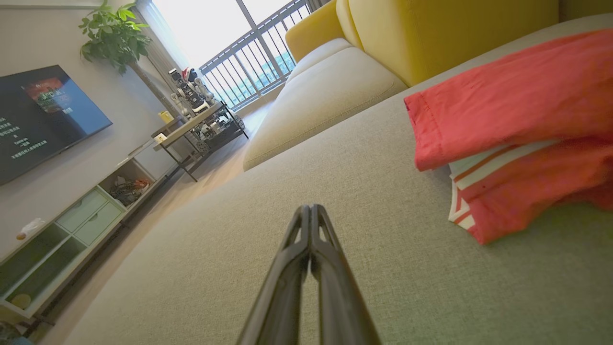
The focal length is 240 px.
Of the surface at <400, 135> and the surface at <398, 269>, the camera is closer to the surface at <398, 269>.
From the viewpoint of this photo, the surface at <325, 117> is sixty-six centimetres away.
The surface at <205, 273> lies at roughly thirty centimetres from the camera.
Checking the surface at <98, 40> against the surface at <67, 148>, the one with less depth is the surface at <67, 148>.
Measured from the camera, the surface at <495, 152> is sixteen centimetres away.
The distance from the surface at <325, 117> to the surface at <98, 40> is three hundred forty-seven centimetres.
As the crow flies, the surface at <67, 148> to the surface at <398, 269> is three hundred centimetres.
